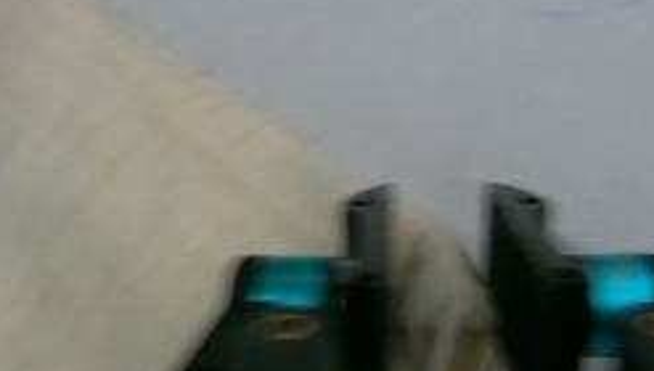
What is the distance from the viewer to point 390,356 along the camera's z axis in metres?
0.075

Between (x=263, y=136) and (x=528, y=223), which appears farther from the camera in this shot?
(x=263, y=136)

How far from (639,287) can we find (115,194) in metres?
0.098

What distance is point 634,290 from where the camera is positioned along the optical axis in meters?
0.066

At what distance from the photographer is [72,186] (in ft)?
0.414

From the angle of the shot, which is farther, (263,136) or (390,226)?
(263,136)

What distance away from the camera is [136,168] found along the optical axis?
12.6 centimetres

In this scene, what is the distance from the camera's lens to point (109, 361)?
99 mm

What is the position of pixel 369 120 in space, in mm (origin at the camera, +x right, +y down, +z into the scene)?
(10, -15, 134)

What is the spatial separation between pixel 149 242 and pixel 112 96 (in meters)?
0.051

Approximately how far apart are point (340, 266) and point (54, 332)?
0.193ft

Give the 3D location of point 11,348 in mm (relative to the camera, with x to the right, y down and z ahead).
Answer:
(-54, 28, 104)

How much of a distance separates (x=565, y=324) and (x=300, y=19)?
0.113 meters

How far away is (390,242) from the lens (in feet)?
0.261

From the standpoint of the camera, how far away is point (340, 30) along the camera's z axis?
15.1 cm

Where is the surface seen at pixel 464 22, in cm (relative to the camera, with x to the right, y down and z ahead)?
(3.5, -4.1, 14.3)

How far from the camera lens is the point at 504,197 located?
88 millimetres

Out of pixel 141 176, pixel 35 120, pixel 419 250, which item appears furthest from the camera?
pixel 35 120

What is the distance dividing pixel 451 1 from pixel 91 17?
0.103 m

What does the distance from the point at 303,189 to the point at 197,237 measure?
0.022 metres

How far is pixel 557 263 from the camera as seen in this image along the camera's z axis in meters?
0.070

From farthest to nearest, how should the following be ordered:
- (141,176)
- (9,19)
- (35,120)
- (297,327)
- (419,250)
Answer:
1. (9,19)
2. (35,120)
3. (141,176)
4. (419,250)
5. (297,327)

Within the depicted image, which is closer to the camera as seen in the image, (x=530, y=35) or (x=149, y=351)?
(x=149, y=351)
